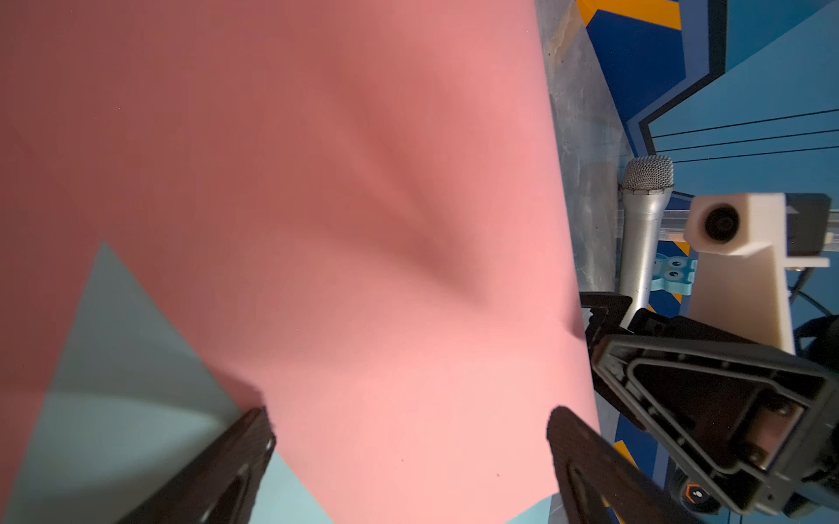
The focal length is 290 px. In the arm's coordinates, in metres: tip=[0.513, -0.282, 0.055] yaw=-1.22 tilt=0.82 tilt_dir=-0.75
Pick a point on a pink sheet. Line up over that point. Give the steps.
Pink sheet: pixel (269, 151)
Spot straight below the gripper: (351, 380)
Offset right in the image ≈ -0.027 m
Offset up in the image ≈ 0.081 m
Image right, in the arm's axes = (cos(yaw), sin(yaw)) = (cos(-1.22), sin(-1.22)) = (0.344, -0.939)
Image up, in the arm's axes = (-sin(yaw), cos(yaw)) = (0.939, 0.344)
Move = offset right × image right + offset up × image up = -0.027 × (0.344, -0.939) + 0.081 × (0.939, 0.344) = (0.067, 0.053) m
New position = tip + move = (0.513, -0.282) + (0.067, 0.053) = (0.580, -0.229) m
Length of the move = √(0.067² + 0.053²) = 0.085 m
Lined up already (within 0.02 m)? 0.085 ≥ 0.02, so no
